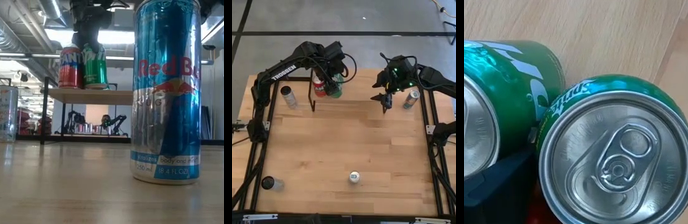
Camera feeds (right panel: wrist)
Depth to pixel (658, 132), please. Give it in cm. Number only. 8.4
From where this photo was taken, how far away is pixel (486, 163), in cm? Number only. 9.1
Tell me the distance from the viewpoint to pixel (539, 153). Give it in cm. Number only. 9.2
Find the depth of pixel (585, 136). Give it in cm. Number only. 8.5
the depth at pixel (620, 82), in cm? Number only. 8.7
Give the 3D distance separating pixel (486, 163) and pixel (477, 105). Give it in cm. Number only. 2.3
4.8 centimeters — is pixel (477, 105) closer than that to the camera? nope
